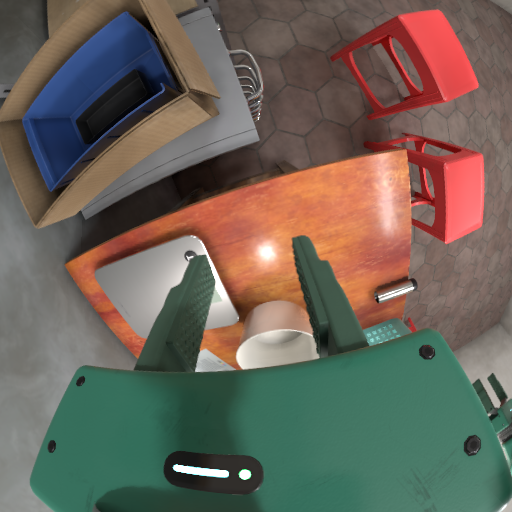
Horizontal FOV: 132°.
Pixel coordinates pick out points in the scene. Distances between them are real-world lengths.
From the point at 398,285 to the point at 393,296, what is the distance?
2.1cm

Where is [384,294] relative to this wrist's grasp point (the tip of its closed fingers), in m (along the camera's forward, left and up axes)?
(0.179, -0.217, -0.066)

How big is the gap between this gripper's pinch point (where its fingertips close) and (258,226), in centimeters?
14.9

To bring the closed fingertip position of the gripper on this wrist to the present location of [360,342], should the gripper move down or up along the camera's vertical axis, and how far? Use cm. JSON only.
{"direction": "down", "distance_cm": 2.7}

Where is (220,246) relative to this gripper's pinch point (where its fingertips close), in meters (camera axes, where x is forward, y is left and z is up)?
(0.158, 0.046, 0.012)

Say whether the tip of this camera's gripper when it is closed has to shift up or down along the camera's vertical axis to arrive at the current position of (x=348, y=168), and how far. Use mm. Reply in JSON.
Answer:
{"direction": "up", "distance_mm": 109}

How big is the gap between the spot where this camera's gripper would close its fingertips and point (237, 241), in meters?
0.157

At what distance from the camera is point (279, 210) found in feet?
0.917

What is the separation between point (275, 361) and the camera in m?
0.369

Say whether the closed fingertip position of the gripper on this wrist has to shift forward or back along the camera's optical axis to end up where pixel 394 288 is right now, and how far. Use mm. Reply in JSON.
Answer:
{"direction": "forward", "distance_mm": 178}

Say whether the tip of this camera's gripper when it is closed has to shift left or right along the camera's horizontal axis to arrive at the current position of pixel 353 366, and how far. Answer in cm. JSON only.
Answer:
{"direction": "right", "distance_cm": 2.3}

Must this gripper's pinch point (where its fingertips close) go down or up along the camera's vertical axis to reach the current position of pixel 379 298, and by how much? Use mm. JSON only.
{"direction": "down", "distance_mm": 72}

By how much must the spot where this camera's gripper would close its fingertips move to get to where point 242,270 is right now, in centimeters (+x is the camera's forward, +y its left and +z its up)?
(17.7, 1.7, -2.3)

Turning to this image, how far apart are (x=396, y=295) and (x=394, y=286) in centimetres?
1.6

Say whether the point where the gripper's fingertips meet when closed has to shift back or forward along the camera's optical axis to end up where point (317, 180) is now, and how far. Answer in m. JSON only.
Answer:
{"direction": "forward", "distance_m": 0.113}

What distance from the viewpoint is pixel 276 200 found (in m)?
0.273

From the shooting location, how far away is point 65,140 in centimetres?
25.6

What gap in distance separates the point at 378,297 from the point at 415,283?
0.239ft

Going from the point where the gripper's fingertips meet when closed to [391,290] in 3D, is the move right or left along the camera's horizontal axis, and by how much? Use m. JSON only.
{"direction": "right", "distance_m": 0.231}

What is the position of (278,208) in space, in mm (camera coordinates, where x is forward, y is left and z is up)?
(278, -29, 60)
